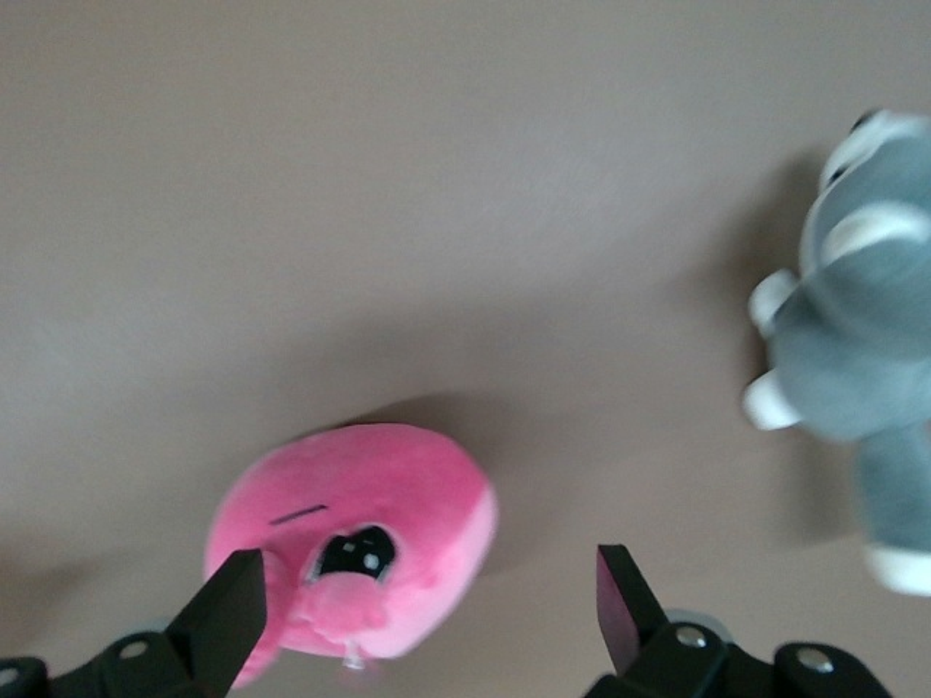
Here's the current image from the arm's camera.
(1) Given the gripper's current pointing direction, how far ahead of the fingertips is the pink toy at pixel (370, 519) in cm?
Solution: The fingertips would come level with the pink toy at pixel (370, 519) after a forward move of 12.8 centimetres.
(2) Is the pink toy at pixel (370, 519) positioned to the left or right of the gripper in this frame?
Solution: For alignment with the pink toy at pixel (370, 519), the direction of travel is left.
